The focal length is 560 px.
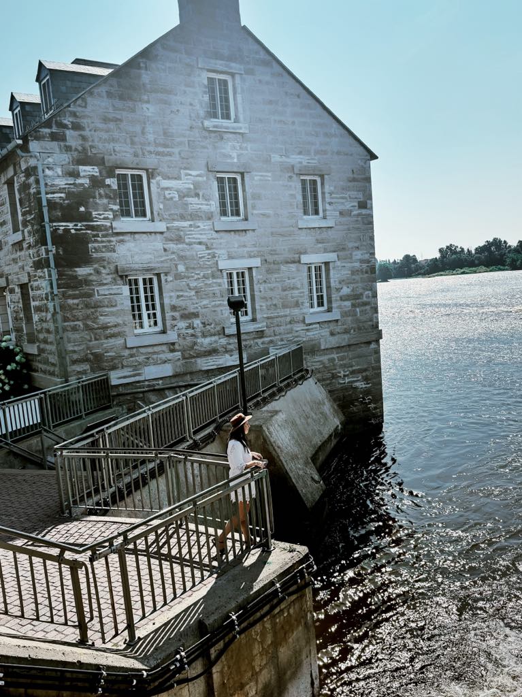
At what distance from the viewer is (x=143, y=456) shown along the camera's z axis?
920cm

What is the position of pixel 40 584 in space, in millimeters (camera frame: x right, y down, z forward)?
(-2818, 3013, 7176)

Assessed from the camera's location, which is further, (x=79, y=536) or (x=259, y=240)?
(x=259, y=240)

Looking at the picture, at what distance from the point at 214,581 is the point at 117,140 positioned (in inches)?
532

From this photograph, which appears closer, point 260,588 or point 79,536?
point 260,588

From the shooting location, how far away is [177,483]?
8883 millimetres

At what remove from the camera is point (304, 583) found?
7457 millimetres

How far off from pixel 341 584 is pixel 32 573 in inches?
294

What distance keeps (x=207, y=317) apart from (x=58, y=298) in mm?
4791

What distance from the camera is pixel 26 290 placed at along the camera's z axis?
60.5ft

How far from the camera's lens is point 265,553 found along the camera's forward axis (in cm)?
767

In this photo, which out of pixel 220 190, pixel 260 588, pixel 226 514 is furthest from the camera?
pixel 220 190

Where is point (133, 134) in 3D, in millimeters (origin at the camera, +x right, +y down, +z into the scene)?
(-3806, -6366, 16703)

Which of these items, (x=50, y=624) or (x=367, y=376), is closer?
(x=50, y=624)

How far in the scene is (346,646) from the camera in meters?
9.80

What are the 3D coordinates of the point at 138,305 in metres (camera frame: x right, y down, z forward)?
(-3.78, -1.31, 17.34)

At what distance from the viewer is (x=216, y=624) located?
6211mm

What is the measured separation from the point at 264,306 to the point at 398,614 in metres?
11.7

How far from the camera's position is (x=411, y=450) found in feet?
68.0

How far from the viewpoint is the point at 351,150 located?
21938 millimetres

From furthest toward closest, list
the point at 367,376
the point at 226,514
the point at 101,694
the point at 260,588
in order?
the point at 367,376 > the point at 226,514 > the point at 260,588 > the point at 101,694

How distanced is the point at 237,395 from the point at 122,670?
10.4 meters

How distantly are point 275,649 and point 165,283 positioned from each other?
12425 millimetres
